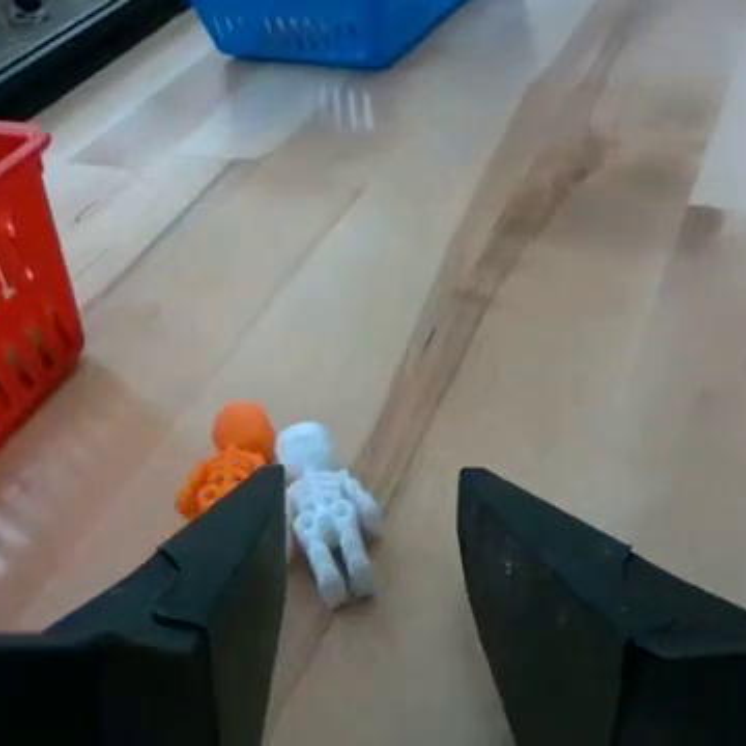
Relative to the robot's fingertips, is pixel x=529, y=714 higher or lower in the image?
Lower.
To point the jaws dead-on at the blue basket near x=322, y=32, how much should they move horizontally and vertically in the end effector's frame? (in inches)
Left 0.3 in / up 3.7 in.
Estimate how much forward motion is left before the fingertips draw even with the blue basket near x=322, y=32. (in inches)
Roughly 7.6 in.
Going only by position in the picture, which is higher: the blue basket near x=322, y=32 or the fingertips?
The blue basket near x=322, y=32.
